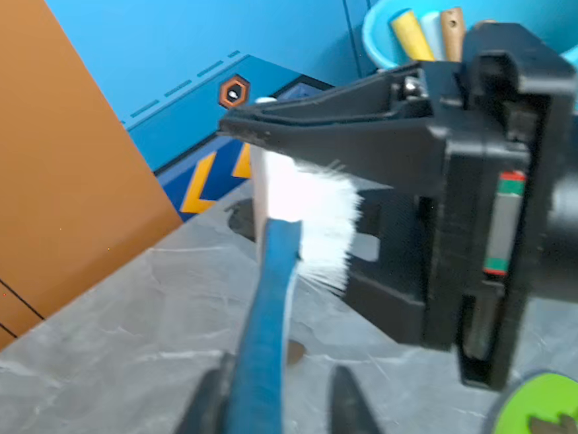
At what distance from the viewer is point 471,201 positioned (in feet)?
0.384

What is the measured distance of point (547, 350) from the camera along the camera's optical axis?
38.7 cm

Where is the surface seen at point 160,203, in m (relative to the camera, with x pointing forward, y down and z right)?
(0.577, -0.020, -0.168)

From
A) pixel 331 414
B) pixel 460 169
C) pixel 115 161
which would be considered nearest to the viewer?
pixel 331 414

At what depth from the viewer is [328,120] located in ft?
0.448

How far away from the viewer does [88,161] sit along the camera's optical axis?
49.6cm

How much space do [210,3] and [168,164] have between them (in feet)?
0.629

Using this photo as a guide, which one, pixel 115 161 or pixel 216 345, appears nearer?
pixel 216 345

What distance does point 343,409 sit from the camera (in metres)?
0.086

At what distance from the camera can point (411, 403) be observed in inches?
15.45

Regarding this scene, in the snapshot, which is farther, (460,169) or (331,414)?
(460,169)

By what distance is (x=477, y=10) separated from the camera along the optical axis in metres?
0.468

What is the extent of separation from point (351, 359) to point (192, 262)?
0.720 ft

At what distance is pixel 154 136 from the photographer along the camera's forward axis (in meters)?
0.522

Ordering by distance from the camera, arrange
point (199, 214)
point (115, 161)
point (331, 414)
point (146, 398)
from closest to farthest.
1. point (331, 414)
2. point (146, 398)
3. point (115, 161)
4. point (199, 214)

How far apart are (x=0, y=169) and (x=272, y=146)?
426 mm

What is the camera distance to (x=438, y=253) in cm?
12.7

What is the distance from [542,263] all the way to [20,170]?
0.490 m

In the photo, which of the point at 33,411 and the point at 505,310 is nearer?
the point at 505,310

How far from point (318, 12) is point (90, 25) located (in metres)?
0.280

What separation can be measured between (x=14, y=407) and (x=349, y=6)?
0.585 meters

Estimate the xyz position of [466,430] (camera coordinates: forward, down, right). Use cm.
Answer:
(37.2, 14.7, 13.5)

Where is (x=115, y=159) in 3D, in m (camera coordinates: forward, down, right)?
(0.511, -0.065, -0.203)
